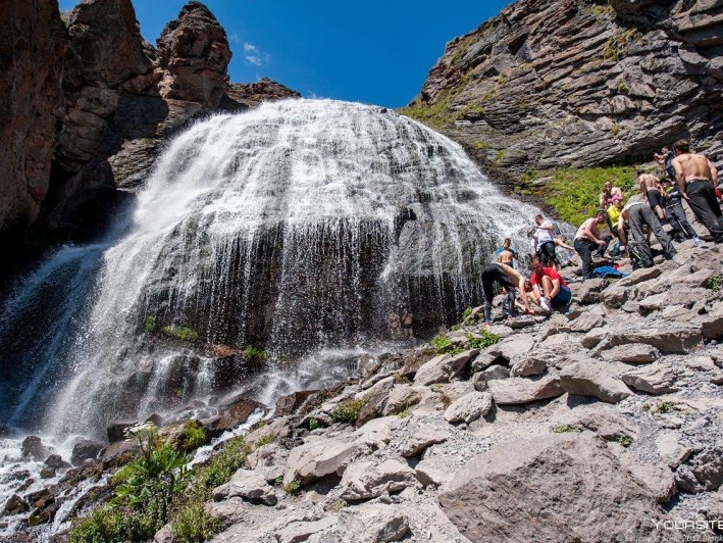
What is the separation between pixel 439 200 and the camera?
772 inches

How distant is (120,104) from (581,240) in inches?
1181

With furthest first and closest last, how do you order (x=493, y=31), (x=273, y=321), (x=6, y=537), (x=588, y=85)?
(x=493, y=31)
(x=588, y=85)
(x=273, y=321)
(x=6, y=537)

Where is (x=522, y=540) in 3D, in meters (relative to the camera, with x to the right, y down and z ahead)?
(1.05, 1.76, 2.91)

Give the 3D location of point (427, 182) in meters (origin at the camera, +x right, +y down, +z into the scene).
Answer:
(3.24, -4.40, 21.81)

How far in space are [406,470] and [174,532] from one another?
286 centimetres

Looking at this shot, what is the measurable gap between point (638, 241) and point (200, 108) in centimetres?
3078

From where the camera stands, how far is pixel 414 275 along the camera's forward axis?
1562 cm

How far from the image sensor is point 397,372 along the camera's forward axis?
26.4ft

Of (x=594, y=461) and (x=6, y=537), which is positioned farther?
(x=6, y=537)

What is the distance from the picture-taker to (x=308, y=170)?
21.5 meters

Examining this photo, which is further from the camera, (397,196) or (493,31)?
(493,31)

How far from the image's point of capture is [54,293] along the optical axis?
55.4 feet

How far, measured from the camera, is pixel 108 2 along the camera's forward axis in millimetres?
27445

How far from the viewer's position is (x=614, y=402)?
4.04 metres

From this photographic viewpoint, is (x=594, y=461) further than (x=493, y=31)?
No

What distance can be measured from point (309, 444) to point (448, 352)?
2.90m

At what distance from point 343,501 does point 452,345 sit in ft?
14.0

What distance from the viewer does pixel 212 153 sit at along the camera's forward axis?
986 inches

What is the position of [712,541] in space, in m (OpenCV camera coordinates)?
(2.02, 1.55, 2.61)

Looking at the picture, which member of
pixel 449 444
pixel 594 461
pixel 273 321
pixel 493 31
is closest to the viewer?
pixel 594 461

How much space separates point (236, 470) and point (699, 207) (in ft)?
28.9

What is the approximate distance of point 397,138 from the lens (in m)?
24.9
